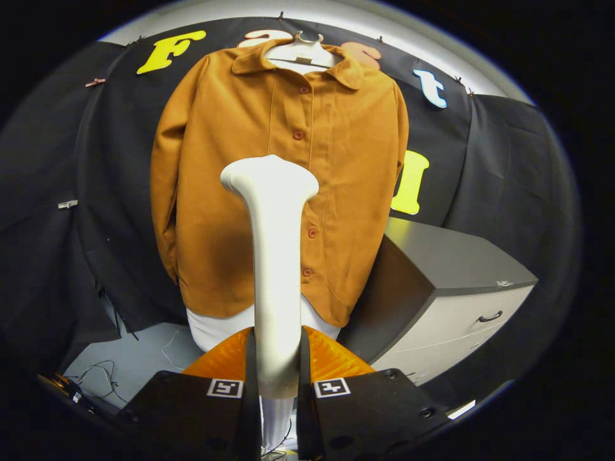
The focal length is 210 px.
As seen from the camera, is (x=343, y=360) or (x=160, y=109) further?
(x=160, y=109)

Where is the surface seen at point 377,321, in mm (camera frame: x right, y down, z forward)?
(123, 171, 307)

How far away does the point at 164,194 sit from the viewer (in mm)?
281

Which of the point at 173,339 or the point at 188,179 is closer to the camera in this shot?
the point at 188,179

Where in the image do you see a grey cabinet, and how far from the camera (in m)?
(442, 282), 0.218 m

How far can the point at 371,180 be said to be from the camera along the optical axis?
32.8 centimetres

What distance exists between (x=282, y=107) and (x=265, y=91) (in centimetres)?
4.5

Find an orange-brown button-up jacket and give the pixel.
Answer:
[218, 219]

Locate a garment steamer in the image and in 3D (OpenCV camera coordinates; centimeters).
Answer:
(273, 256), at (-2.0, 1.8, 12.1)

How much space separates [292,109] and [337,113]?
7.2 cm

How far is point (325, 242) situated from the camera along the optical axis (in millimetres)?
344

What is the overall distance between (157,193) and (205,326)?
12.93 inches

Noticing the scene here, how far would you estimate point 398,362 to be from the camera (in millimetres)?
290

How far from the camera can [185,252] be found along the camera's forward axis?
1.025ft

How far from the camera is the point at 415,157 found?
755 millimetres

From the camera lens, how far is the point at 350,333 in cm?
40.3

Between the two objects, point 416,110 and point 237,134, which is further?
point 416,110

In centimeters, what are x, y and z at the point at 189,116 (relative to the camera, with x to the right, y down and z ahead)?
(-17.5, -21.1, 24.3)

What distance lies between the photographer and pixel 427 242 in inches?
14.13

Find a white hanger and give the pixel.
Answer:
(303, 54)

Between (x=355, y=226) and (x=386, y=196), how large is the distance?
81 millimetres
